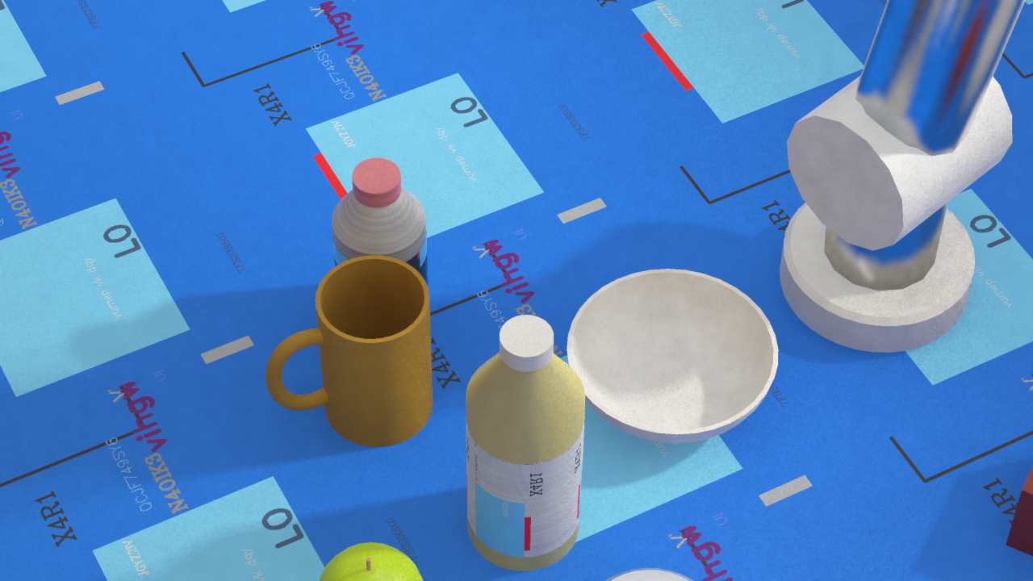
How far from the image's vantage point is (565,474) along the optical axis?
1398 millimetres

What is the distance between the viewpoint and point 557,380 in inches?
53.50

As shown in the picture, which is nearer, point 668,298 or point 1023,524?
point 1023,524

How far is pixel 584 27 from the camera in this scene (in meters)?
1.76

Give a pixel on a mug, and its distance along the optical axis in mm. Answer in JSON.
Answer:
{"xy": [366, 372], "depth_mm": 1460}

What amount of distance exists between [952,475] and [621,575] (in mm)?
234

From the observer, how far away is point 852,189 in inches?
58.16

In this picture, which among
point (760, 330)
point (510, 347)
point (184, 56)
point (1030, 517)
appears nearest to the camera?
point (510, 347)

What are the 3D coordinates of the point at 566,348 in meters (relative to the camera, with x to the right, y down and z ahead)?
(0.032, 0.037, 1.570)

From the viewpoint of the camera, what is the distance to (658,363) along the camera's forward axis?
5.109 ft

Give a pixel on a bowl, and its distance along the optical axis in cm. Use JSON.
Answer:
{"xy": [672, 355], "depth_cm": 156.2}

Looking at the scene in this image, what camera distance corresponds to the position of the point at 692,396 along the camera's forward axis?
154.0 cm

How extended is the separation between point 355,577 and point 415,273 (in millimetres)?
197

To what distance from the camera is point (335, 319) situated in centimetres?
150.4

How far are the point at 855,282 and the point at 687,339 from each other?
4.50 inches

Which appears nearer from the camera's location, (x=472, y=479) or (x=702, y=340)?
(x=472, y=479)

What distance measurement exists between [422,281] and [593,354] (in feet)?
0.46

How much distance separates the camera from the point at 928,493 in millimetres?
1498

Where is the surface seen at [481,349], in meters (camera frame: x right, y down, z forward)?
(-0.023, 0.038, 1.569)
